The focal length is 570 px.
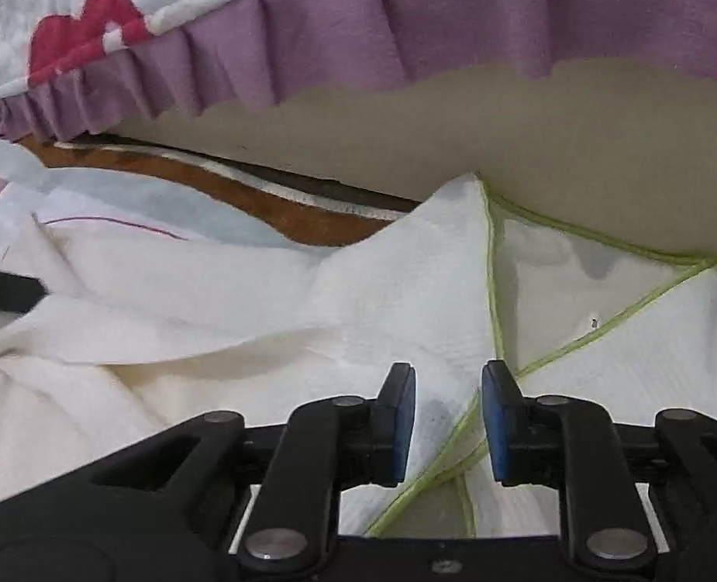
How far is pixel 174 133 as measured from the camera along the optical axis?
0.346 metres

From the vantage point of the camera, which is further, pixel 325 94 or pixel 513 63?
pixel 325 94

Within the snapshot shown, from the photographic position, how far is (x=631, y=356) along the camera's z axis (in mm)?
203

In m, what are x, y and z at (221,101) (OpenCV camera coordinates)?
(-0.075, -0.098, 0.290)

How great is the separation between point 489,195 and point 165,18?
0.181 m

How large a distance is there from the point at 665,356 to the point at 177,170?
30.7cm

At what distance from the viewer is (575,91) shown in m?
0.184

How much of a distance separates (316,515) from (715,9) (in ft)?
0.514

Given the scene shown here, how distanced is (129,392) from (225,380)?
0.046 m

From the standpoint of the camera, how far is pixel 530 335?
22.9cm

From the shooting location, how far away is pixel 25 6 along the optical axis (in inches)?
13.14

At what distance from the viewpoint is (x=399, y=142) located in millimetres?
255

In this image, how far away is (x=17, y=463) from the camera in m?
0.236

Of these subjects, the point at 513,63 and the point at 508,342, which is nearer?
the point at 513,63

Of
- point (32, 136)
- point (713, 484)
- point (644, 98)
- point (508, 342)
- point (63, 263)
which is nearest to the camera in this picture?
point (713, 484)

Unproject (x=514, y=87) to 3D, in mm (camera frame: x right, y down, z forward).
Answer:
(56, -74, 195)

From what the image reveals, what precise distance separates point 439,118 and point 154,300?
16.7 centimetres

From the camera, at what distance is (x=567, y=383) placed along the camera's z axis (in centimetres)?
20.9

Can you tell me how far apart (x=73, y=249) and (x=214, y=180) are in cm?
10.0

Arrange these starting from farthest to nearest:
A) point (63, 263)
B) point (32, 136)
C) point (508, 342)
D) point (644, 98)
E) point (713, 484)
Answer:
1. point (32, 136)
2. point (63, 263)
3. point (508, 342)
4. point (644, 98)
5. point (713, 484)

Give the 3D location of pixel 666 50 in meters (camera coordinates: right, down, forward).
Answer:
(0.090, -0.071, 0.143)

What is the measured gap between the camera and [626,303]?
227 mm

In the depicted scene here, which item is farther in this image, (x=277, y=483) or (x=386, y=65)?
(x=386, y=65)
